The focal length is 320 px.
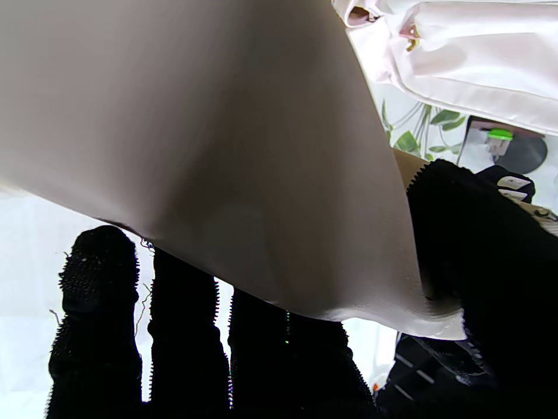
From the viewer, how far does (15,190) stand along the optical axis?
333 mm

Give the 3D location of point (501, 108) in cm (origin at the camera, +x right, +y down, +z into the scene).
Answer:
(30.3, -13.8, 45.4)

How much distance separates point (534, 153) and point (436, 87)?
2.632 m

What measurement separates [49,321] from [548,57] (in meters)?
0.671

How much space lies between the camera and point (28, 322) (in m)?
0.371

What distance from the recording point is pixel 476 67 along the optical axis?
1.320 ft

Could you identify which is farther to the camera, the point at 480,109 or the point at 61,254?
the point at 480,109

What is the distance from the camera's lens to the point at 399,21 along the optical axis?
1.193ft

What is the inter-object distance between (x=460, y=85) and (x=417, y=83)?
5.7cm

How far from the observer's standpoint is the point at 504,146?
2683 millimetres

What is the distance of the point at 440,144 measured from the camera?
100.6cm

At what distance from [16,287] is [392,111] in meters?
0.898

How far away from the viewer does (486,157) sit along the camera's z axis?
2.780 m

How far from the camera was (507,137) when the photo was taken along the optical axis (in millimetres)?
2628

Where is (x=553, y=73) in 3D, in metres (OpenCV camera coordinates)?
(0.313, -0.156, 0.381)

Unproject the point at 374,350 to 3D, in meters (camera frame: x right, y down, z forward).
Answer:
(0.348, 0.517, 1.191)

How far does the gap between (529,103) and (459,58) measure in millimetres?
120

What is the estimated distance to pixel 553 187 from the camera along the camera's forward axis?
8.137 feet

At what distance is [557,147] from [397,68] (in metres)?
2.524

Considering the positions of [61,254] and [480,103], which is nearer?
[61,254]
